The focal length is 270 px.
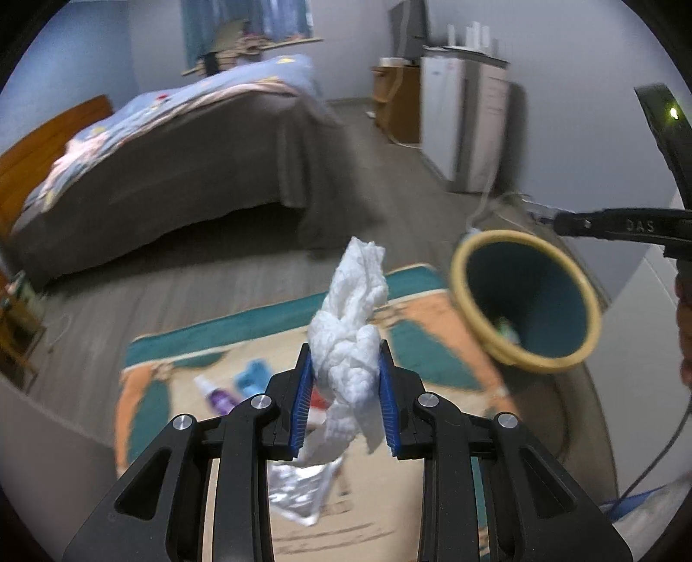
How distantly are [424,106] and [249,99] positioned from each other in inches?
33.54

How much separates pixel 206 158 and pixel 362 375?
77.0cm

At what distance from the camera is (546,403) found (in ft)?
1.390

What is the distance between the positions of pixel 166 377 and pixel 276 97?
676mm

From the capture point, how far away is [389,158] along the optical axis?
1.274 meters

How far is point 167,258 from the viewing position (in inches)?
33.54

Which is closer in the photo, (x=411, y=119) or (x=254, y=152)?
(x=254, y=152)

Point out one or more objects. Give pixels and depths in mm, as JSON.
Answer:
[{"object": "bin", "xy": [526, 298], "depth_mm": 446}, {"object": "silver foil wrapper", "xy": [303, 493], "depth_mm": 201}, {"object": "rug", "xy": [433, 342], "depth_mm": 306}, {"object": "crumpled white tissue", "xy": [353, 329], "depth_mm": 115}]

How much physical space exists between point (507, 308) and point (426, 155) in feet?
3.180

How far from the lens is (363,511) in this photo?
19.0 cm

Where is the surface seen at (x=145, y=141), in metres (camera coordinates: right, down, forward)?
(-0.617, -0.443, 0.554)

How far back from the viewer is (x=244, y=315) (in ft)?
1.159

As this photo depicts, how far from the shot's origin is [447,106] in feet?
2.630

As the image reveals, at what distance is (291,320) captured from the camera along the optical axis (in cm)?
34.1

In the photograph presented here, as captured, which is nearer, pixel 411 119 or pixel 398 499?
pixel 398 499

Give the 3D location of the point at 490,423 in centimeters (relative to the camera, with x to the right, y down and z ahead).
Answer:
(4.5, 4.4, 6.7)

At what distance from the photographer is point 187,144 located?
1.929 ft
